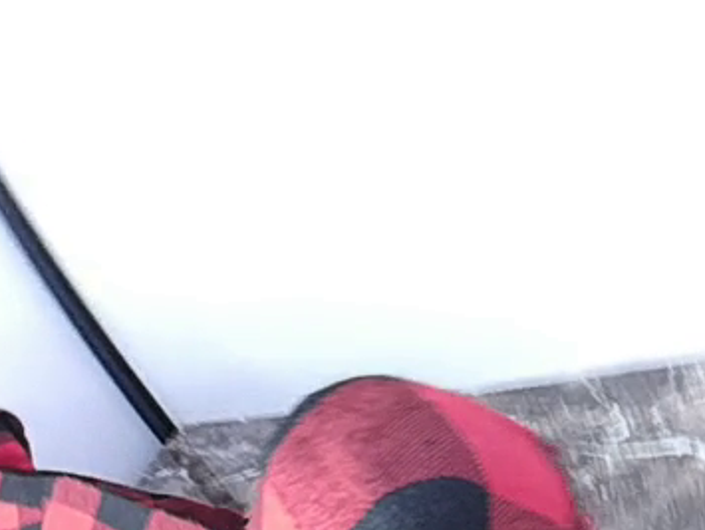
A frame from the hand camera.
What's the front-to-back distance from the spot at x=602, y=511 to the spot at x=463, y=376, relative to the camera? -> 252 millimetres
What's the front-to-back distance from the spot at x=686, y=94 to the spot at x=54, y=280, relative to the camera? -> 470 millimetres
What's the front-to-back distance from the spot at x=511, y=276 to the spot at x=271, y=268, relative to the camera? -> 134 millimetres
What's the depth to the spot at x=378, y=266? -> 772 millimetres
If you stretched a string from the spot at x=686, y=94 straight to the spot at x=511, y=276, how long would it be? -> 268 millimetres
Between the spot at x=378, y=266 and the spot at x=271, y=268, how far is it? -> 148 millimetres
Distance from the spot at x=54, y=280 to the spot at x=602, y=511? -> 853 millimetres
